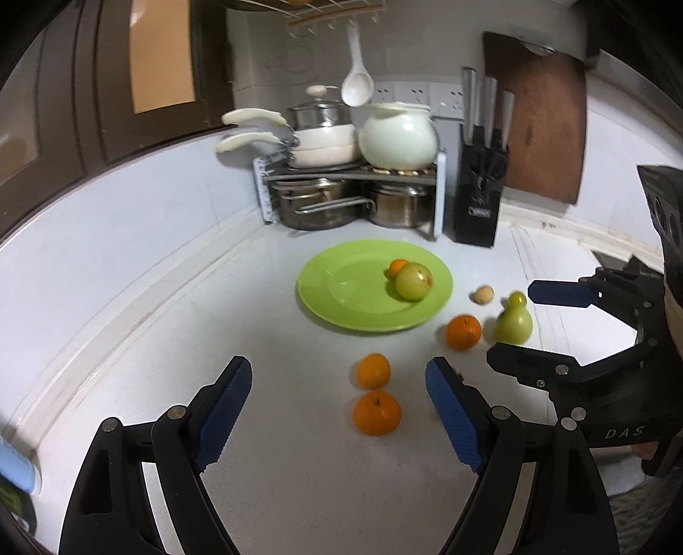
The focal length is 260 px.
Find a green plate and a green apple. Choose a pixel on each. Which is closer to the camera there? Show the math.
Green plate: pixel (342, 295), depth ≈ 36.6 cm
Green apple: pixel (414, 281), depth ≈ 31.5 cm
Comparison: 31.5 < 36.6
Answer: green apple
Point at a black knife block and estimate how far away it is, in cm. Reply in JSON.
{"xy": [480, 188], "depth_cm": 39.9}
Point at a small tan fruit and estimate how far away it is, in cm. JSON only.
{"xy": [483, 295], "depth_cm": 31.9}
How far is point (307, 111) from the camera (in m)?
0.445
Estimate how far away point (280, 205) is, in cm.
56.0
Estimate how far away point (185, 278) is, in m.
0.429
